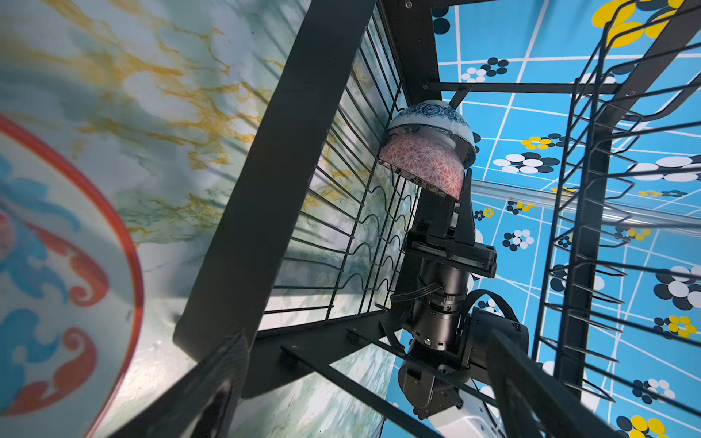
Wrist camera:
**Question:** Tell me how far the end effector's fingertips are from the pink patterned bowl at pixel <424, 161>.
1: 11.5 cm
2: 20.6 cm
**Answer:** 2: 20.6 cm

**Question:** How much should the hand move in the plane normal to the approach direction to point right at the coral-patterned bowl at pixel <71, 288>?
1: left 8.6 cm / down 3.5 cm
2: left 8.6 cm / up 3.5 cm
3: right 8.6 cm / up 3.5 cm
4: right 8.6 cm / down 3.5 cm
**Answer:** 2: left 8.6 cm / up 3.5 cm

